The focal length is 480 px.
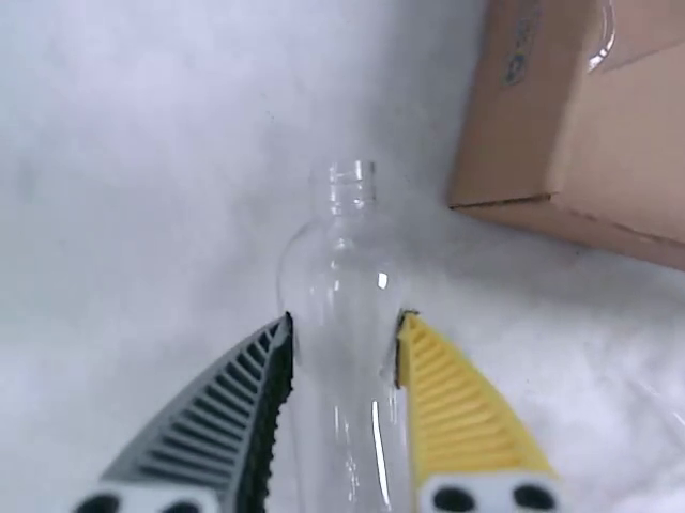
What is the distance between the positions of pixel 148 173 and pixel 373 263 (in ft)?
0.23

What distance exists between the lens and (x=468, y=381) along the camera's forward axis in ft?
0.35

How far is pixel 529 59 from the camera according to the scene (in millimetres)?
127

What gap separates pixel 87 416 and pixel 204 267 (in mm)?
53

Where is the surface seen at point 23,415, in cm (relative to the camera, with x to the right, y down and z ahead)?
(-8.8, 4.3, 13.2)

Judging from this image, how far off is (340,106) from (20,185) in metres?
0.09

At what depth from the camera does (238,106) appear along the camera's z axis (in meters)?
0.14

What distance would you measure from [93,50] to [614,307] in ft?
0.59

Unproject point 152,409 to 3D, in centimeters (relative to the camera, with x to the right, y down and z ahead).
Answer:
(-5.6, 4.4, 14.1)

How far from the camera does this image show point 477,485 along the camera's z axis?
7.8cm

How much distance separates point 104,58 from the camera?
5.20 inches

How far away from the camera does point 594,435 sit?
167mm

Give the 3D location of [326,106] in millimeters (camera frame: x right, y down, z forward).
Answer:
(-5, -46, 146)

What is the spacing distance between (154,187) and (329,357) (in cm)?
6.9

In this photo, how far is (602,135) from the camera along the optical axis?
164 mm

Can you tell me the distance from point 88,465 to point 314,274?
0.08 m

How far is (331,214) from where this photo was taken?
0.476 ft

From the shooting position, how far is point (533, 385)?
0.16 m
